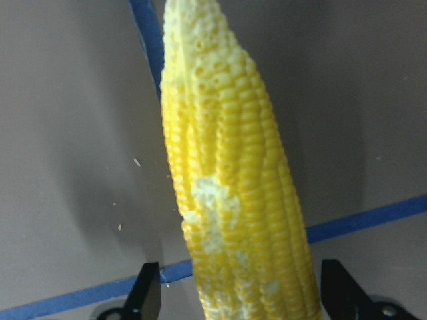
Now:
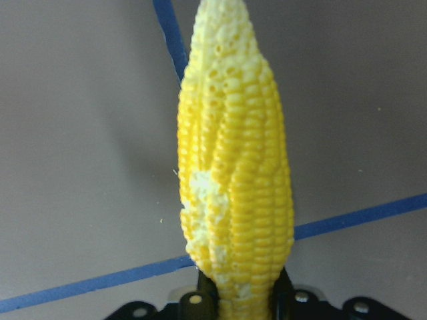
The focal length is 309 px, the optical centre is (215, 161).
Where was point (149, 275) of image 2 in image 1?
[106, 297]
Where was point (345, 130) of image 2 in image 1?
[361, 104]
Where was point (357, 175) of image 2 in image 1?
[375, 164]
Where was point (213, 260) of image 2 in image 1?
moved
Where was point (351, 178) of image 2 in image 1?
[366, 167]
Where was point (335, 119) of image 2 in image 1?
[349, 89]
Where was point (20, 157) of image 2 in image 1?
out of view
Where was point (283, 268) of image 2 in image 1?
on the gripper
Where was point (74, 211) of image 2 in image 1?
out of view
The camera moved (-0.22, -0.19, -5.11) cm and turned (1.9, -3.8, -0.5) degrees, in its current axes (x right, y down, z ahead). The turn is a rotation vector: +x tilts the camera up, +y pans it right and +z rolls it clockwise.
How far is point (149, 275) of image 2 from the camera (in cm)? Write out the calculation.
In image 1: (106, 297)
Lens distortion: small
Without the rotation = (106, 297) rotated by (-1.9, 3.8, 0.5) degrees = (126, 306)
Parallax in y = 306 - 275 = 31 px
Pixels from centre = 306 - 161 = 145 px
Depth = (focal length × move down - pixels from centre × move ahead) / parallax = (309 × (-0.19) - 145 × (-5.11)) / 31 = (-58.71 - (-740.95)) / 31 = 682.24 / 31 = 22.0 cm
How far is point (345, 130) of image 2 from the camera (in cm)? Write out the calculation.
In image 1: (361, 104)
Lens distortion: small
Without the rotation = (361, 104) rotated by (-1.9, 3.8, 0.5) degrees = (386, 114)
Parallax in x = 386 - 345 = 41 px
Pixels from centre = 386 - 215 = 171 px
Depth = (focal length × move right - pixels from centre × move ahead) / parallax = (309 × (-0.22) - 171 × (-5.11)) / 41 = (-67.98 - (-873.81)) / 41 = 805.83 / 41 = 19.7 cm
